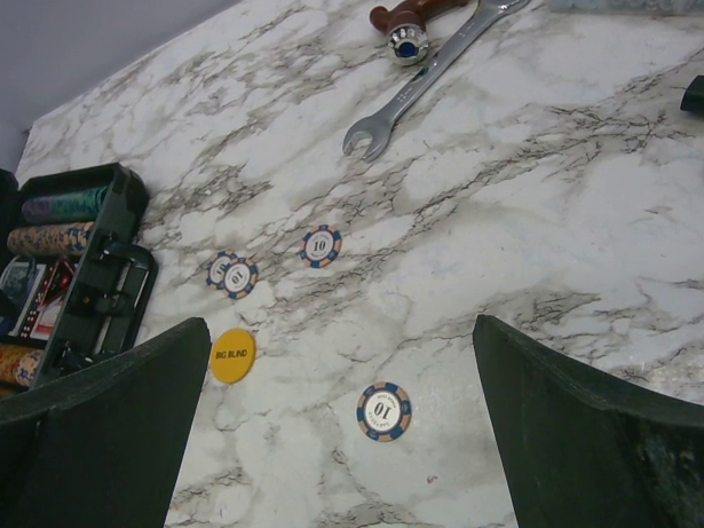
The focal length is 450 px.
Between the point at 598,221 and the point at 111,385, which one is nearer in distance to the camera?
the point at 111,385

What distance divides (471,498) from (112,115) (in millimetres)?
700

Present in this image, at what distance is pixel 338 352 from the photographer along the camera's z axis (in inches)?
13.67

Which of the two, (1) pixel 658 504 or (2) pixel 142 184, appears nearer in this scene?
(1) pixel 658 504

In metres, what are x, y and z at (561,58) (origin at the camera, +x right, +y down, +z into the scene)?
(0.166, -0.162, 0.352)

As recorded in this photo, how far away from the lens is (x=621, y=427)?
0.067 meters

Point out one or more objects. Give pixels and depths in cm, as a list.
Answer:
- yellow BIG BLIND disc (231, 355): 39.2 cm

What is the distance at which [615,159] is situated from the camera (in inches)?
11.91

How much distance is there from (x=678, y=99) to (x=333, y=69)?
31.4 cm

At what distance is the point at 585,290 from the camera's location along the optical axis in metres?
0.281

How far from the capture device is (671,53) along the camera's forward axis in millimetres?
312

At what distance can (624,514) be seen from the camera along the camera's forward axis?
6.8 centimetres

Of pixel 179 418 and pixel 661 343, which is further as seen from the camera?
pixel 661 343

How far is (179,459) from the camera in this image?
0.414 ft

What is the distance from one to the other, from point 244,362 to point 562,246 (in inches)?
10.45

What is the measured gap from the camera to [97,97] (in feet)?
2.380

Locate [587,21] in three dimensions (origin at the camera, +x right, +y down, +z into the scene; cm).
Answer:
(18.8, -19.3, 35.3)

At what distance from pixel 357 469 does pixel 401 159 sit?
24.8 cm
